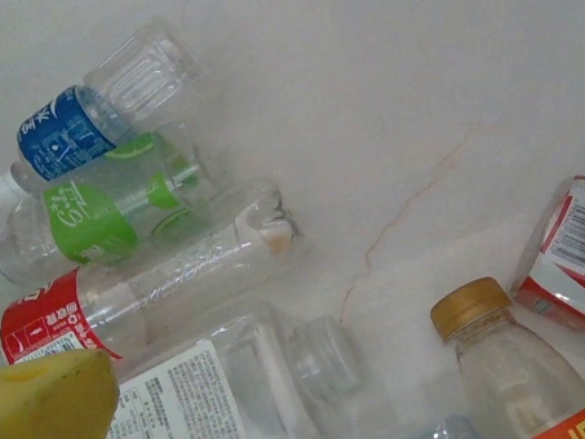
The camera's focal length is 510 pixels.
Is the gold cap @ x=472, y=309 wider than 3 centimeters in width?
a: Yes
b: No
b
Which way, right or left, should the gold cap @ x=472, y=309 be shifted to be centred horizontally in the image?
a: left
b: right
a
